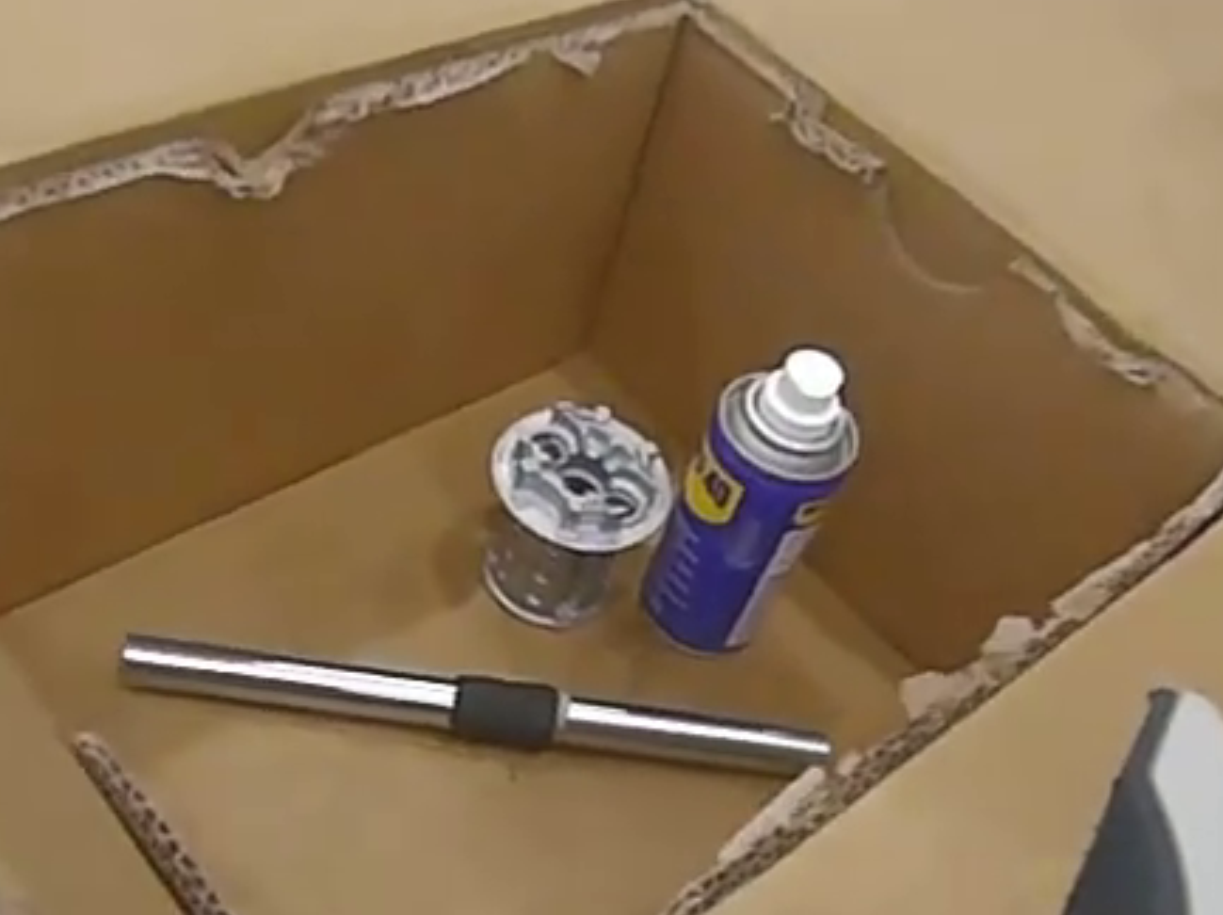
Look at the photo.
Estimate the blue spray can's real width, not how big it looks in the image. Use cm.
4.3
